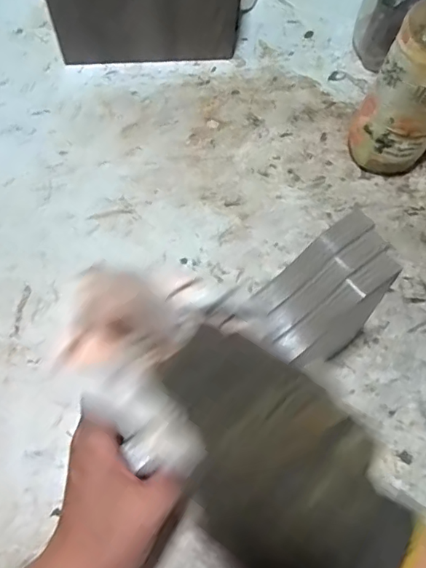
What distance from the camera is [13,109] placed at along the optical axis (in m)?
0.524

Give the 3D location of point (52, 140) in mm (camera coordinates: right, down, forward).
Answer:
(-171, -152, 510)

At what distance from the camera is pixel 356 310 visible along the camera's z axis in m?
0.313

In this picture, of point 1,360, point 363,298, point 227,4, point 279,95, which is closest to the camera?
point 363,298

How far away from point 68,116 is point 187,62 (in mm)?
151

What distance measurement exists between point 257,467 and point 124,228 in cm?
30.5

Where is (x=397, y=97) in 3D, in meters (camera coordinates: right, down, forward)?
(0.153, -0.157, 0.418)

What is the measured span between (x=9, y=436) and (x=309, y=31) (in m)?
0.533

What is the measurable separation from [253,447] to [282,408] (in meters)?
0.022

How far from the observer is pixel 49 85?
1.772 feet

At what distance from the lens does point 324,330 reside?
12.41 inches

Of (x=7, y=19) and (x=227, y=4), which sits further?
(x=7, y=19)

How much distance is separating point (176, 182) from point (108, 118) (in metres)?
0.112

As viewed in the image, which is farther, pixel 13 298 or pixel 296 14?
pixel 296 14

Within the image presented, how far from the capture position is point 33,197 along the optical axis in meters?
0.484

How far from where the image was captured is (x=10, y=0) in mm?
582

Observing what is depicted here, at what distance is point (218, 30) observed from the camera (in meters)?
0.523

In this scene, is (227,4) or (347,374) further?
(227,4)

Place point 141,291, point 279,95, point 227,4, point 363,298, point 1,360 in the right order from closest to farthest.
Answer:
point 141,291 → point 363,298 → point 1,360 → point 227,4 → point 279,95

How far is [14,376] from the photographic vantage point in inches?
16.71

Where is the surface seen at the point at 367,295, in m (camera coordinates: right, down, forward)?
(0.090, 0.004, 0.310)

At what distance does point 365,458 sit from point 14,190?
0.399 metres

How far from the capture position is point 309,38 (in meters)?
0.578
